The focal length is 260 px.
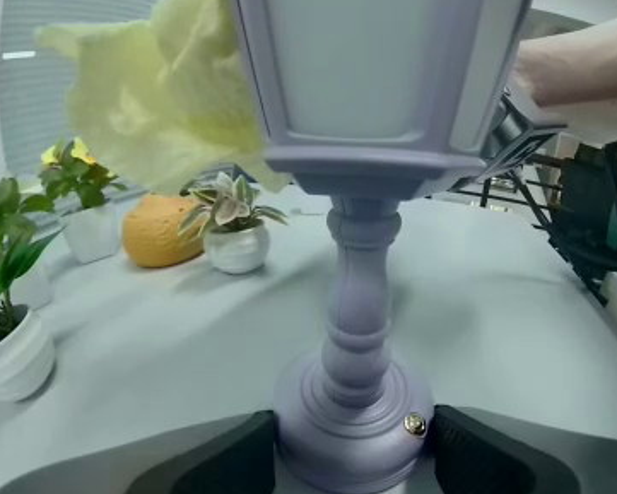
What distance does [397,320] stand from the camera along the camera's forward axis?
16.6 centimetres

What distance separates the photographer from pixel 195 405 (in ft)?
0.367

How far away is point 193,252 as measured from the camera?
0.284 meters

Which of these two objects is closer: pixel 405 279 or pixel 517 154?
pixel 517 154

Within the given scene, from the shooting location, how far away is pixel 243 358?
0.143 metres

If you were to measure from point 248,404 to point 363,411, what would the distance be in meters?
0.062

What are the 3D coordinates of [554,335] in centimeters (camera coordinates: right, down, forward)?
(17.7, 6.1, 12.7)

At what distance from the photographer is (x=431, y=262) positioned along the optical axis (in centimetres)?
25.1

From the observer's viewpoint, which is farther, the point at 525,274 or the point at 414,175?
the point at 525,274

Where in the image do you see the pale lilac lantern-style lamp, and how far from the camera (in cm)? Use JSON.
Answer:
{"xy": [375, 47], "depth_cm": 3.1}

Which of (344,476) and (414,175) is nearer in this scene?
(414,175)

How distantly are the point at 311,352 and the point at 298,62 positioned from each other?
0.357 ft

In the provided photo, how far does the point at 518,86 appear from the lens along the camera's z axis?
0.100 m

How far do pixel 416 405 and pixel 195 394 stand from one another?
110 mm

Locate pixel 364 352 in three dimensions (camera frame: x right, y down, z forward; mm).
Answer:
(19, 37, 83)

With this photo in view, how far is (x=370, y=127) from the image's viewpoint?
1.53 inches

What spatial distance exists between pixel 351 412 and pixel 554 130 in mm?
184

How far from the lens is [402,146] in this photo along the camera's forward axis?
0.127ft
